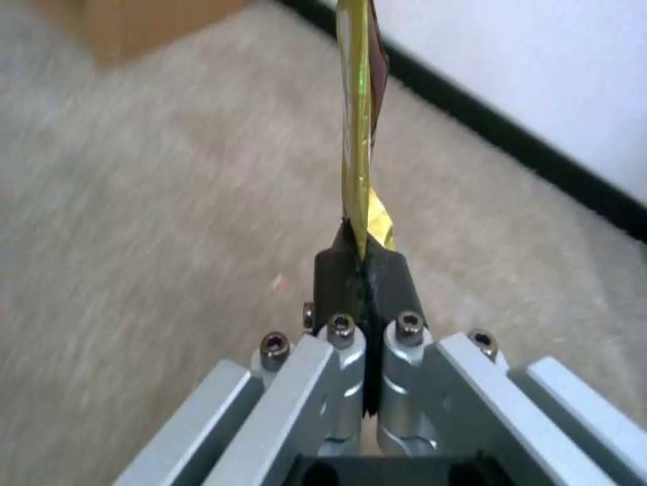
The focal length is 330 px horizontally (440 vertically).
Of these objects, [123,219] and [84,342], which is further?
[123,219]

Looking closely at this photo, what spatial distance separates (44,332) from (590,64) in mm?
770

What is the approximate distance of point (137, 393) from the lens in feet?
0.633

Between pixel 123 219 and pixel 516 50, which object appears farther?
pixel 516 50

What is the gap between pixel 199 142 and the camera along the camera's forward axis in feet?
1.050

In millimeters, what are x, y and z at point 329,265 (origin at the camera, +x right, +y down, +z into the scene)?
(2, 6, 121)

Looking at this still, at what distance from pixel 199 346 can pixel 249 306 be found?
42 millimetres

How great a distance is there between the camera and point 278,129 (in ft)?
1.203

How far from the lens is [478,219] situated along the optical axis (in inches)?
16.58

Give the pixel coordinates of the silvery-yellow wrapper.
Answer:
[357,128]

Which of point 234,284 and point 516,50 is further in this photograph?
point 516,50

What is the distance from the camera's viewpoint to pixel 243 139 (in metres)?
0.340

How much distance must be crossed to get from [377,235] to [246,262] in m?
0.147

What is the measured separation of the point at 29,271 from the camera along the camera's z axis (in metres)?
0.215

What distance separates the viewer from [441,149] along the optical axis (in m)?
0.490

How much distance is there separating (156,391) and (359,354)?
159 mm

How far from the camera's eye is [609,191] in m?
0.583

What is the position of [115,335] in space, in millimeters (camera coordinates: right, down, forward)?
(-133, 44, 208)
